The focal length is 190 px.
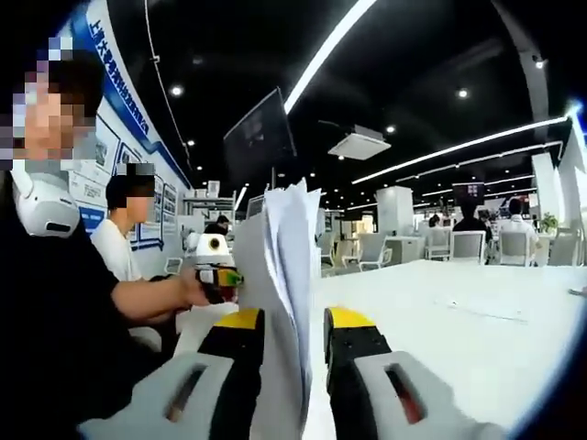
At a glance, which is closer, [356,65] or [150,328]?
[150,328]

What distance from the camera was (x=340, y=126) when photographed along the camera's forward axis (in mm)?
3007

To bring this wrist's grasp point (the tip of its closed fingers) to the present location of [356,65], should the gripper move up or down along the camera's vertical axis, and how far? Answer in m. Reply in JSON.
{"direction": "up", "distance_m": 2.000}

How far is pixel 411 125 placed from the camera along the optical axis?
2.765 meters

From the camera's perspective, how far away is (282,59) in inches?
66.39

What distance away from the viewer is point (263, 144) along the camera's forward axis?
878mm

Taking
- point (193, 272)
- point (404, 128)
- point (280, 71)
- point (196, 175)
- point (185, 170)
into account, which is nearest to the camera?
point (193, 272)

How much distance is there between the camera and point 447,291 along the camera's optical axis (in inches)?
16.55

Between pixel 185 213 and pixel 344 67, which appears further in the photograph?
pixel 185 213

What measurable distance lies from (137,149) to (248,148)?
1.974 meters

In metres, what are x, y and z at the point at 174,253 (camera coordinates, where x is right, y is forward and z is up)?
(-2.627, 3.645, -0.682)

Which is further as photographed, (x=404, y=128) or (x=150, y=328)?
(x=404, y=128)

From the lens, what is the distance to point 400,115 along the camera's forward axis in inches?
101.41

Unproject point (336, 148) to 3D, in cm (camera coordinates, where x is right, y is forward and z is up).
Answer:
(79.4, 338.6, 140.3)

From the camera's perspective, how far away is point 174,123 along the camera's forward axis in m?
2.618

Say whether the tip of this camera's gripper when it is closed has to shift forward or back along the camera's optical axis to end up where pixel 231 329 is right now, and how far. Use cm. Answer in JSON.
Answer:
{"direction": "back", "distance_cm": 4.1}

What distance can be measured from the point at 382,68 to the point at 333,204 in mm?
4293

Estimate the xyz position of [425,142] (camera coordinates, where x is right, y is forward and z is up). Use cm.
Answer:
(283.4, 320.3, 173.2)

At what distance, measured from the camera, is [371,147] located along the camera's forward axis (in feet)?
10.448

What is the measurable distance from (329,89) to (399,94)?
1065mm

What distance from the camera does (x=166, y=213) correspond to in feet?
10.597

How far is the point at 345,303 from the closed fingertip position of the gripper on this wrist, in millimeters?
400

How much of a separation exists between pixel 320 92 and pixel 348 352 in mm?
2998

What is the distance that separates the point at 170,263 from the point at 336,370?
2.961m

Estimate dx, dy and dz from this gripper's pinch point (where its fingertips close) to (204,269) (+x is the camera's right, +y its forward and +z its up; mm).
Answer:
(-179, 198, -33)

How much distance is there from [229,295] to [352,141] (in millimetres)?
3354

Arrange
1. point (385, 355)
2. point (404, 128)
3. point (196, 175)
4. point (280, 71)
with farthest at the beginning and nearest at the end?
point (196, 175) > point (404, 128) > point (280, 71) > point (385, 355)
